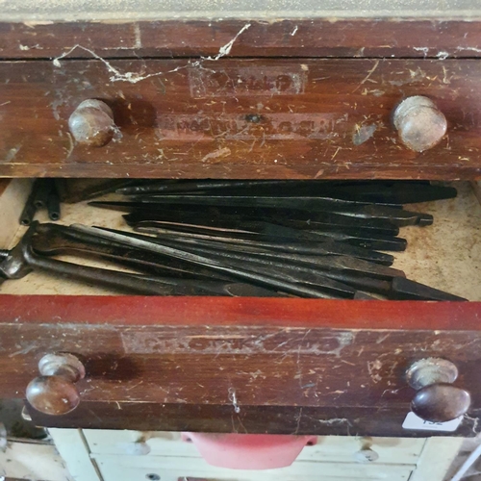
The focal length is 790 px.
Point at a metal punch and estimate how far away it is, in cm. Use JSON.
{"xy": [214, 265], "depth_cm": 68.8}
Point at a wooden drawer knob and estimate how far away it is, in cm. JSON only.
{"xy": [56, 384], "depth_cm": 56.2}
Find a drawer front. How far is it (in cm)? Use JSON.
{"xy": [311, 452], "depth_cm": 78.7}
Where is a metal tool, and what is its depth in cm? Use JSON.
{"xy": [308, 189], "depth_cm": 74.6}
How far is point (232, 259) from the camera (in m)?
0.69
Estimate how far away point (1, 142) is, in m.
0.61
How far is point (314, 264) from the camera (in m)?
0.69
